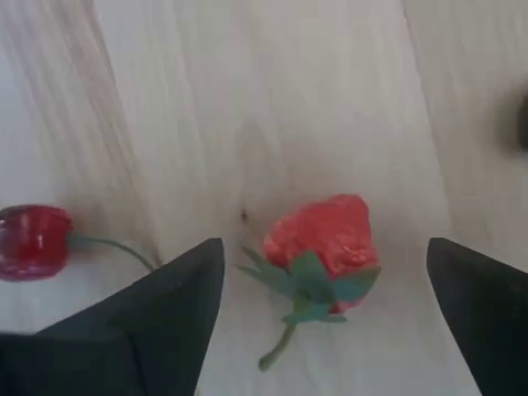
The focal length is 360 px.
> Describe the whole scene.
A camera looks down past two dark gripper jaws at a pale wood-grain surface. Between the jaws is a red strawberry with green leaves and a stem, and a dark red cherry with a thin stem sits at the left. Part of a small black object shows at the right edge.
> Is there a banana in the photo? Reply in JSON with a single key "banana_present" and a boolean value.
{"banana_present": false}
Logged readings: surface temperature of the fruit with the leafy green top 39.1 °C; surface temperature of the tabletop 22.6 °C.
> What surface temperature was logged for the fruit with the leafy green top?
39.1 °C
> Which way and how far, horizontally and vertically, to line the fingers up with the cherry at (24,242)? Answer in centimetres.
left: 8.7 centimetres and up: 1.0 centimetres
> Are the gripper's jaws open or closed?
Open
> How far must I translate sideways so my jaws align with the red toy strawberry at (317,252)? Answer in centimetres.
left: 0.6 centimetres
